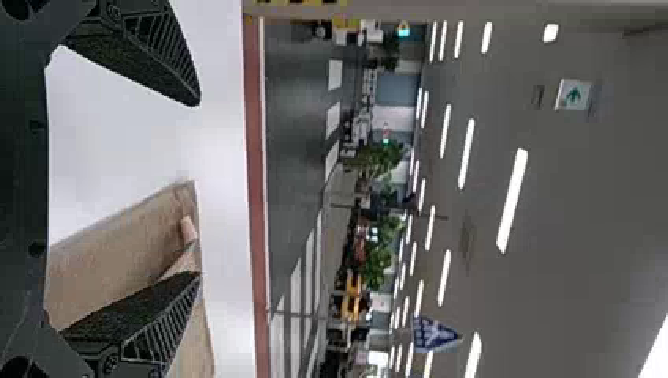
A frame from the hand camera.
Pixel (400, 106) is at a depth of 11.07m.
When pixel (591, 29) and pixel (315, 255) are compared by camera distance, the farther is pixel (315, 255).
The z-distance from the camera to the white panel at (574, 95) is 2.67m.
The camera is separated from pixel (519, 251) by 3.83m.
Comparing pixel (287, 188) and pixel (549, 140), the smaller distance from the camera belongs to pixel (549, 140).
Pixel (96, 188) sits 0.29m from the camera.
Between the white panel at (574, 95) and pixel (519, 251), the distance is 1.87m.
